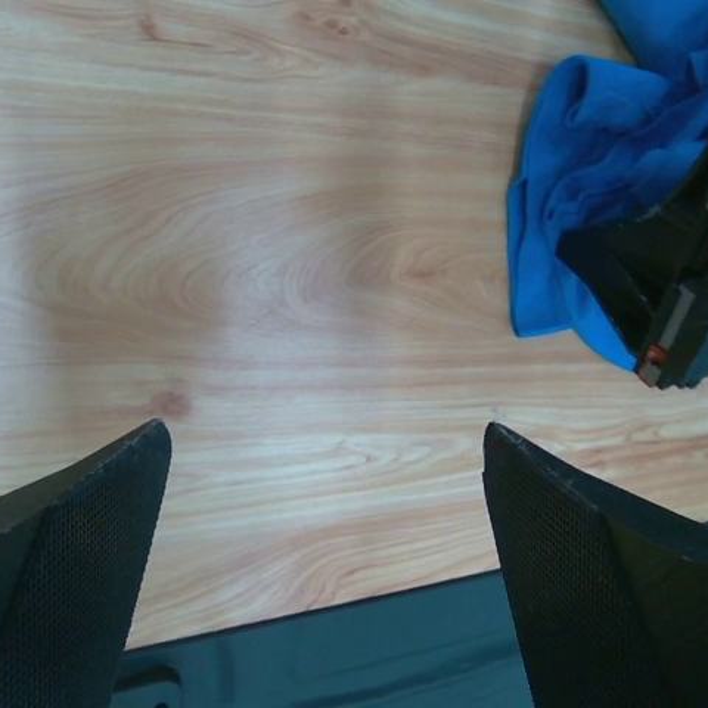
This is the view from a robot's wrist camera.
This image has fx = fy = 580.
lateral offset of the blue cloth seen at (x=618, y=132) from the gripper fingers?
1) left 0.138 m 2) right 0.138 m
2
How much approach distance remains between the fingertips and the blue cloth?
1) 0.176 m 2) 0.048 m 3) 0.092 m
1
